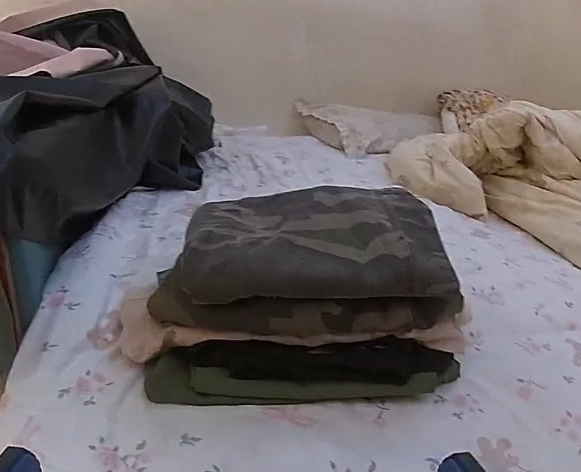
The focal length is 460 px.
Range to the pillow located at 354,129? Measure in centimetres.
about 141.6 centimeters

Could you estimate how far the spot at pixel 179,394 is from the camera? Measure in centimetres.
about 39.8 centimeters

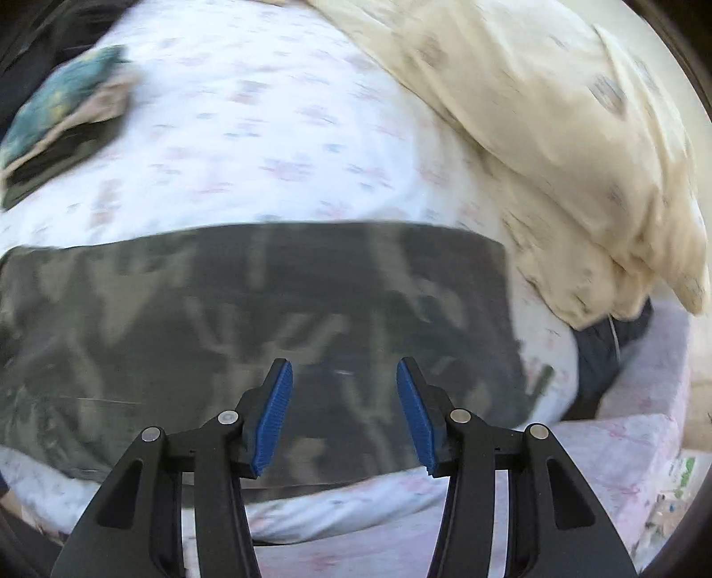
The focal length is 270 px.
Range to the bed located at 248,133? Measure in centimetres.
about 29.5 centimeters

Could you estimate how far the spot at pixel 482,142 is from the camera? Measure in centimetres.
about 30.3 centimeters

